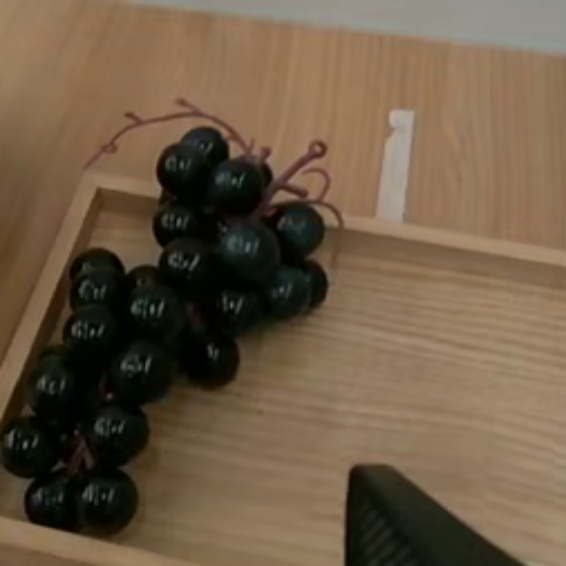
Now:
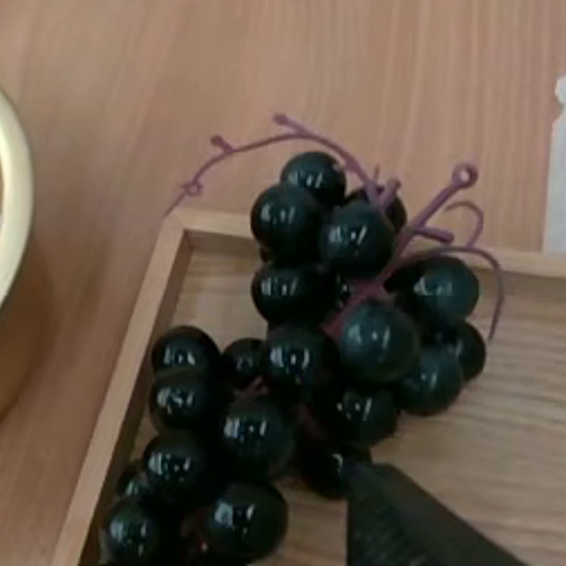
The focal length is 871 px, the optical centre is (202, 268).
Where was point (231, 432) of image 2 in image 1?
[136, 310]
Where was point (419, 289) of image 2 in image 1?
[281, 225]
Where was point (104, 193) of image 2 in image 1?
[26, 167]
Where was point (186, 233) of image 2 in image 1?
[99, 190]
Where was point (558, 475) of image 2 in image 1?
[376, 376]
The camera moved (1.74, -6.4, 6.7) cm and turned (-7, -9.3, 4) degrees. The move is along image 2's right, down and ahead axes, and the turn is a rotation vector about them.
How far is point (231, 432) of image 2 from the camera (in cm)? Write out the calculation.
In image 1: (136, 310)
Lens distortion: small
Corrected for the turn = (136, 310) rotated by (7, 9.3, -4) degrees = (277, 203)
Shift in y = 203 - 432 = -229 px
Pixels from centre = 203 - 268 = -65 px
Depth = (focal length · move down - pixels from centre · move ahead) / shift = (871 · (-6.4) - (-65) · 6.7) / (-229) = (-5574.4 - (-435.5)) / (-229) = -5138.9 / (-229) = 22.4 cm
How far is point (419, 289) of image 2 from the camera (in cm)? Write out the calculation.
In image 1: (281, 225)
Lens distortion: small
Corrected for the turn = (281, 225) rotated by (7, 9.3, -4) degrees = (422, 103)
Shift in y = 103 - 289 = -186 px
Pixels from centre = 103 - 268 = -165 px
Depth = (focal length · move down - pixels from centre · move ahead) / shift = (871 · (-6.4) - (-165) · 6.7) / (-186) = (-5574.4 - (-1105.5)) / (-186) = -4468.9 / (-186) = 24.0 cm
